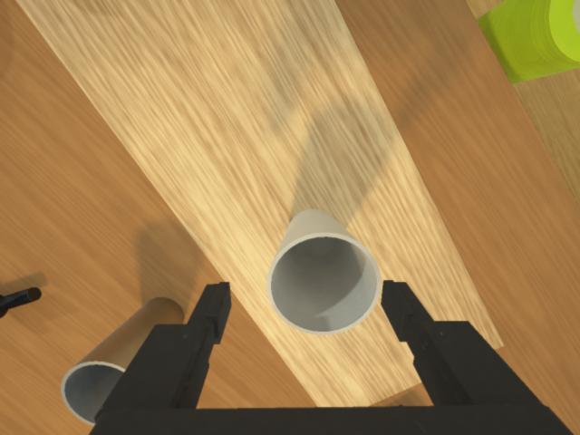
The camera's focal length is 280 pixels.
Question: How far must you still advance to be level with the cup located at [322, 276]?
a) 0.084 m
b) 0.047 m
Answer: a)

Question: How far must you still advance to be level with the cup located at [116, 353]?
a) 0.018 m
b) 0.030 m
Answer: b)

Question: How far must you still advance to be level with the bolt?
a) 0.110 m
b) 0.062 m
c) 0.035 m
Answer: a)

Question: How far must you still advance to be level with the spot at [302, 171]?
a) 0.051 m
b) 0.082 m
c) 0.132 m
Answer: c)

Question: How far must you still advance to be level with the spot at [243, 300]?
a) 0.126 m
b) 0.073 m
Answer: a)

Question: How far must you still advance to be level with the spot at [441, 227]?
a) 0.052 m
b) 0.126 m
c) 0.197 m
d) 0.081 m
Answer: b)

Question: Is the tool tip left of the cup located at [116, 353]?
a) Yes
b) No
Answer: b)

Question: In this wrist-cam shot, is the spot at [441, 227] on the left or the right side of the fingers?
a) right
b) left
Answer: a)

